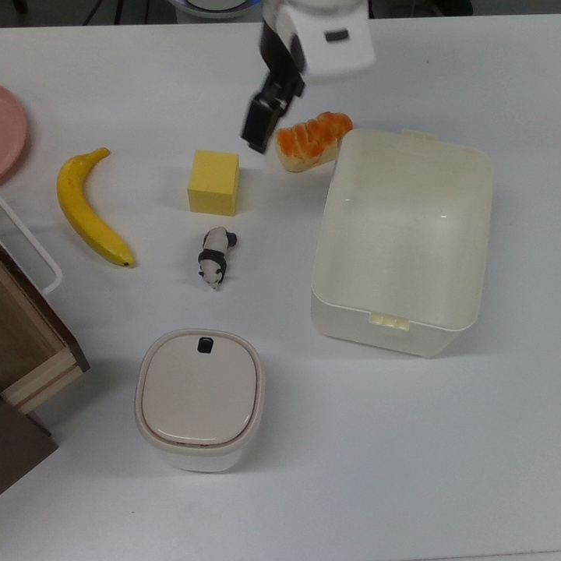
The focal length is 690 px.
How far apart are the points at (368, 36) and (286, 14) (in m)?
0.072
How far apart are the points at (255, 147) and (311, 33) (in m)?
0.193
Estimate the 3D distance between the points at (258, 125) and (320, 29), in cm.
13.5
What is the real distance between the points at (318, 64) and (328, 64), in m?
0.009
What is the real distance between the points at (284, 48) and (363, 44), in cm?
8.2
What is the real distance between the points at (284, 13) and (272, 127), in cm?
14.8
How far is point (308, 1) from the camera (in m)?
0.574
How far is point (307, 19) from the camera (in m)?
0.581
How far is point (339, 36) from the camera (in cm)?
58.7
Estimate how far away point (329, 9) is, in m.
0.579
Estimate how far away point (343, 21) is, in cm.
58.8
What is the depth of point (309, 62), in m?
0.580
